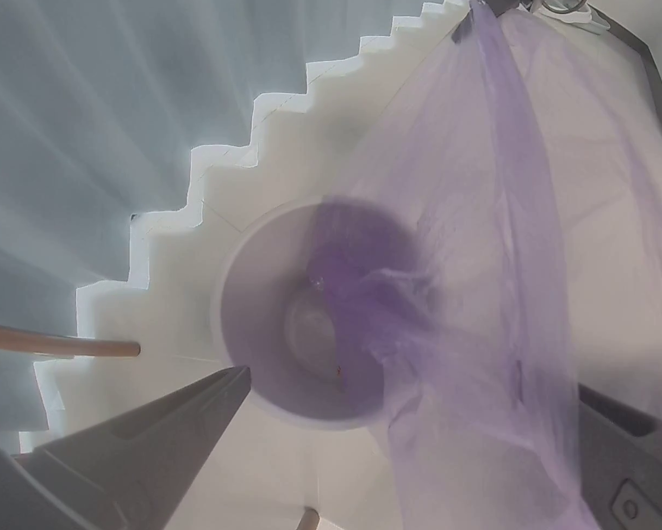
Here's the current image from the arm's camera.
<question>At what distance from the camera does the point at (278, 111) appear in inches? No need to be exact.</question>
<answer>26 inches</answer>
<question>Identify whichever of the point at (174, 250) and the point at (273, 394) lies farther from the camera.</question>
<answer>The point at (174, 250)</answer>
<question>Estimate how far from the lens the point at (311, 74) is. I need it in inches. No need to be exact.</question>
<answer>27 inches</answer>
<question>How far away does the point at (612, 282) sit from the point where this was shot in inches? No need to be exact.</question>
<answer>18 inches</answer>
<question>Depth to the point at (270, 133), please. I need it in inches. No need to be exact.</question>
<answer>25 inches</answer>
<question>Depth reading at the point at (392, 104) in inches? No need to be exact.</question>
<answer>25 inches</answer>
